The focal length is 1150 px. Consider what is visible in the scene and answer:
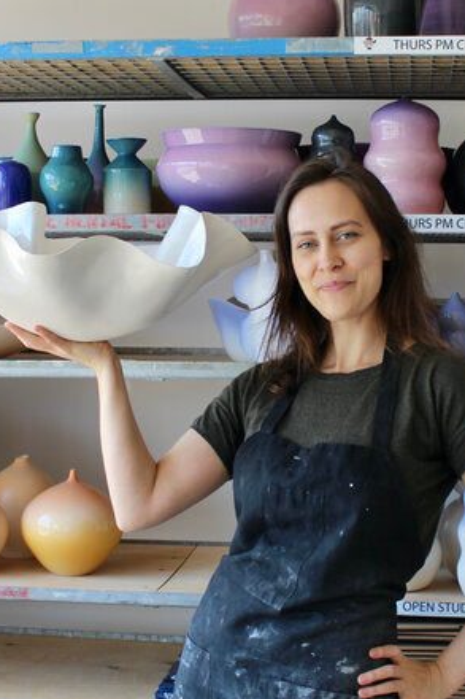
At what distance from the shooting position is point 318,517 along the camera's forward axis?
1.48 meters

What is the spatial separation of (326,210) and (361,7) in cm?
77

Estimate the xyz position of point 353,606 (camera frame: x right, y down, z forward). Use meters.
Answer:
(0.16, 0.33, 1.46)

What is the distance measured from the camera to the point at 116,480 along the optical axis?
64.3 inches

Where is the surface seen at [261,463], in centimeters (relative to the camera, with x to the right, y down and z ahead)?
(4, 15, 154)

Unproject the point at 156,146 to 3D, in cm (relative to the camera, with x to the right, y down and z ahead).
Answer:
(-18, -48, 280)

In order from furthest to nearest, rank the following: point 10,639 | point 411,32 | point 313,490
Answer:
point 10,639 → point 411,32 → point 313,490

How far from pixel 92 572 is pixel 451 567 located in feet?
2.39

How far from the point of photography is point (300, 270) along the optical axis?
5.10 ft

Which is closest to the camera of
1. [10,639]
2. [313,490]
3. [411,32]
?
[313,490]

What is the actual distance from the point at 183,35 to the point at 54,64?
0.51m

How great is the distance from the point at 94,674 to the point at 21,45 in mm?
1282

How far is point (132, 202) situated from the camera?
229cm

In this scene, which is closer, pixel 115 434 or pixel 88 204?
pixel 115 434

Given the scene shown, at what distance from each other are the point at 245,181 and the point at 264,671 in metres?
1.04

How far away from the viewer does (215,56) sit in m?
2.15

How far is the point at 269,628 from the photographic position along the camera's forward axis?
4.83ft

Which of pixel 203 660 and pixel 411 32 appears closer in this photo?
pixel 203 660

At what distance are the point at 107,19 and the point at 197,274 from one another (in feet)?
4.66

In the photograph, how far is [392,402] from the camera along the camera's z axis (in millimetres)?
1488

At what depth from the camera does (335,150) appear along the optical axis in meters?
1.61

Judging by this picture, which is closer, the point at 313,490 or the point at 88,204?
the point at 313,490

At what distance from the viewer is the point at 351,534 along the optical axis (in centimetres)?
145
